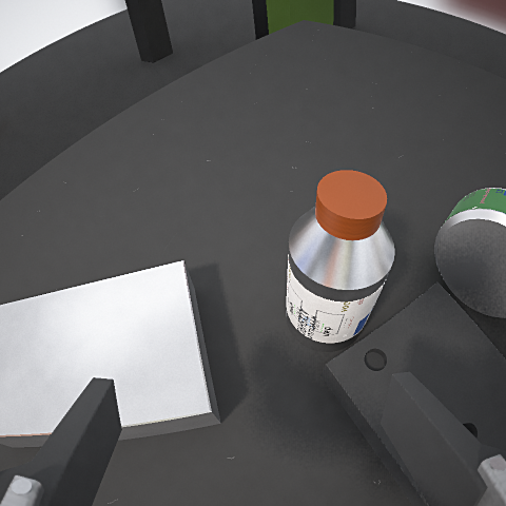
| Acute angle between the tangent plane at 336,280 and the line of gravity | 32 degrees |
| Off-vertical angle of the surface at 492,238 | 0 degrees |
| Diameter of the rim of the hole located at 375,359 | 14 mm |
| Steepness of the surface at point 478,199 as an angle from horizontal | 44 degrees |
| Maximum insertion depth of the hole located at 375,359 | 6 mm |
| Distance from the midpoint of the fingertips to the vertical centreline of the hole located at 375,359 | 75 mm |
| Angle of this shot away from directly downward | 38 degrees |
